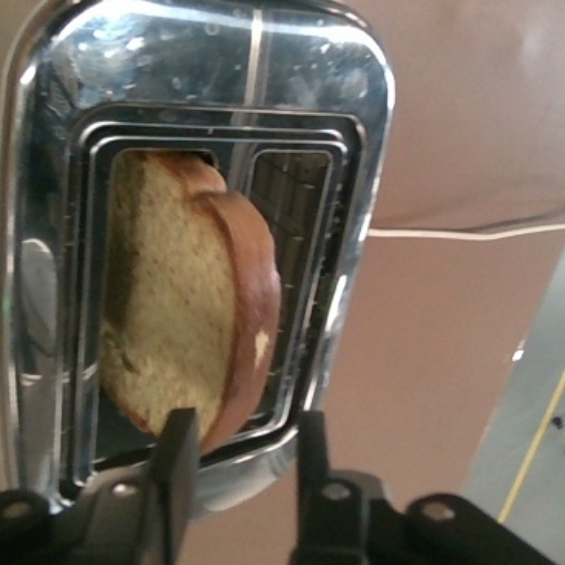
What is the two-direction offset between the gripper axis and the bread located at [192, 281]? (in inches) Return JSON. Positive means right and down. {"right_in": -0.9, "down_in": -1.5}
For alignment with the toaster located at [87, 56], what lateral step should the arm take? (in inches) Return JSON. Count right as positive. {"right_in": -2.0}
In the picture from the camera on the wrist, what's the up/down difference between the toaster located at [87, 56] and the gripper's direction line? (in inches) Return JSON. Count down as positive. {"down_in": -4.3}
